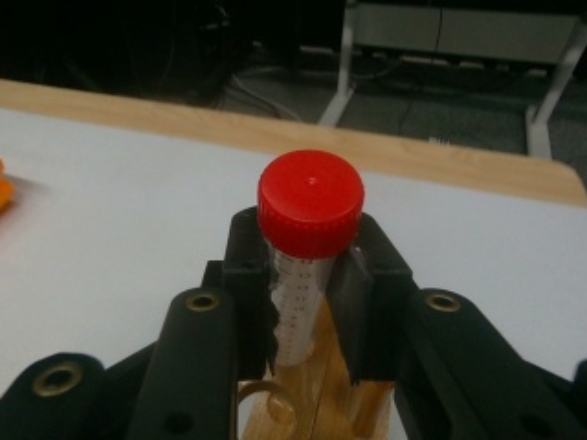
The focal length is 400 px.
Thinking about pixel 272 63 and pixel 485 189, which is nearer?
pixel 485 189

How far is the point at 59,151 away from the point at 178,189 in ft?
0.505

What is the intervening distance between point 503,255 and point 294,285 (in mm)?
262

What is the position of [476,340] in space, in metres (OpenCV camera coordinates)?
(0.028, 0.018, 0.063)

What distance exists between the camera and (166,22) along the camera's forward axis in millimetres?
1394

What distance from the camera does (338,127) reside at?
1.600m

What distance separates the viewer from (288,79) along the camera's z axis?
1.900m

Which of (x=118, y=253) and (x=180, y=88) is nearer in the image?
(x=118, y=253)

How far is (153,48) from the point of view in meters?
1.449

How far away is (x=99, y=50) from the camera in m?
1.445

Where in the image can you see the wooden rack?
[303,409]

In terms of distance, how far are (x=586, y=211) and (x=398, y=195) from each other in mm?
144

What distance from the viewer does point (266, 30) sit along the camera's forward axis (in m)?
1.823

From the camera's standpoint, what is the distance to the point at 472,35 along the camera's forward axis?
149.8 centimetres

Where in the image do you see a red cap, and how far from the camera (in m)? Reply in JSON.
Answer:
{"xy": [309, 204], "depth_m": 0.075}

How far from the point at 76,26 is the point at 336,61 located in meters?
1.204

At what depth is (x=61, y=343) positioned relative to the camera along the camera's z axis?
24.2cm

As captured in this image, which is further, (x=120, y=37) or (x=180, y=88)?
(x=180, y=88)

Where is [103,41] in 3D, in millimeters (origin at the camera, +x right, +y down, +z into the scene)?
(-709, -668, 1425)
